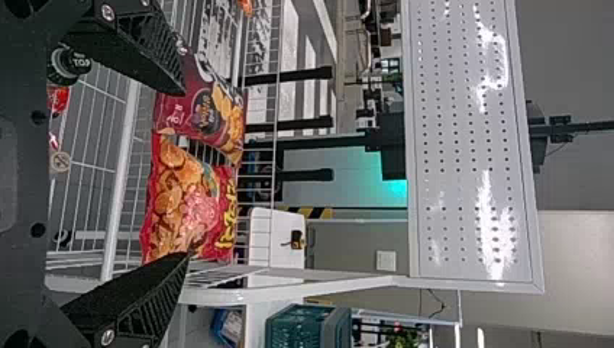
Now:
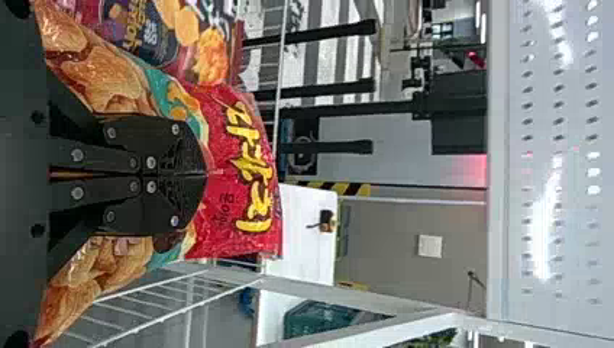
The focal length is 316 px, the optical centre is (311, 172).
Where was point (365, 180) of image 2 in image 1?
[327, 204]
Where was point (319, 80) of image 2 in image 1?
[280, 114]
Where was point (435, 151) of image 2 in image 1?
[385, 177]
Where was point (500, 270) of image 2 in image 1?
[415, 248]
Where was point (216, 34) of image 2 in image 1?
[238, 108]
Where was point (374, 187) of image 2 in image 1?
[335, 210]
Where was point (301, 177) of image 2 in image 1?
[269, 203]
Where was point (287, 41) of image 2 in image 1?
[251, 82]
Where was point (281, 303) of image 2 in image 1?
[263, 311]
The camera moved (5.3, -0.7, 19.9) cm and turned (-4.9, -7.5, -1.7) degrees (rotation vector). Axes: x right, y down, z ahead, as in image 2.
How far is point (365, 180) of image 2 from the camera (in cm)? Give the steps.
In image 1: (327, 204)
Lens distortion: small
With the camera's turn undone = (327, 204) rotated by (4.9, 7.5, 1.7) degrees = (368, 178)
Shift in x = 368 - 365 = 3 px, too small to triangulate
Depth by eye: about 205.4 cm
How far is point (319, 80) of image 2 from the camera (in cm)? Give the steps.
In image 1: (280, 114)
Lens distortion: small
With the camera's turn undone = (280, 114) rotated by (4.9, 7.5, 1.7) degrees = (323, 86)
Shift in y = 86 - 80 = 6 px, too small to triangulate
Depth by eye: about 328.9 cm
